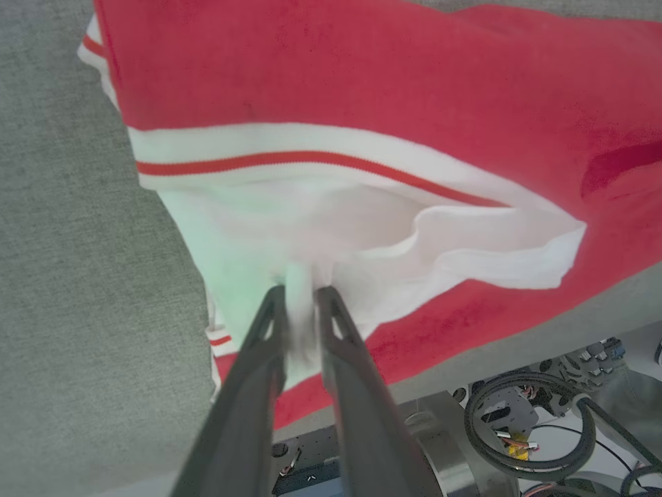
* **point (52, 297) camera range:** 14 cm
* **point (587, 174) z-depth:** 17 cm
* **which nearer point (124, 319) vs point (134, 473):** point (124, 319)
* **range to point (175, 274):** 15 cm
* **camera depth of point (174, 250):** 14 cm
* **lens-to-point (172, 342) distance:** 16 cm
